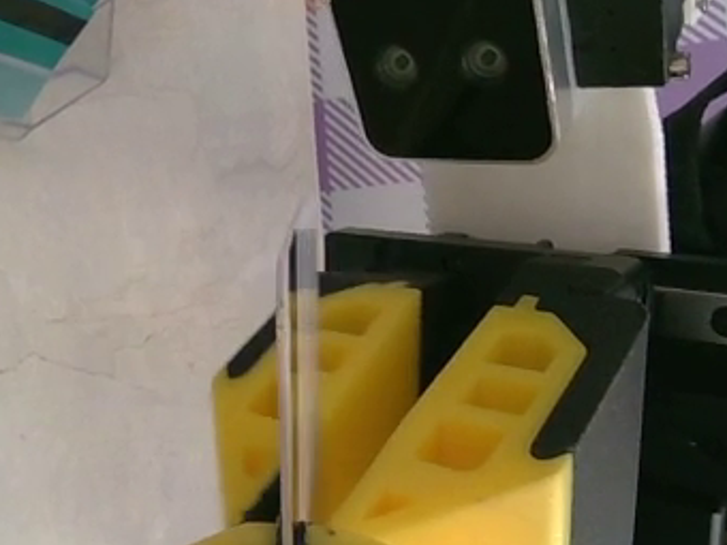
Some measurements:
The z-distance from the camera to point (289, 13) is 68.4 cm.
The distance between the camera and point (612, 223) comes out to 17.6 cm.
Point (225, 441) has a depth from the camera of 13.0 cm.
Between point (486, 289) and point (586, 535), the nearer to the camera turns out to be point (586, 535).
Of the pair point (514, 447) and point (723, 375), the one farther out is point (723, 375).
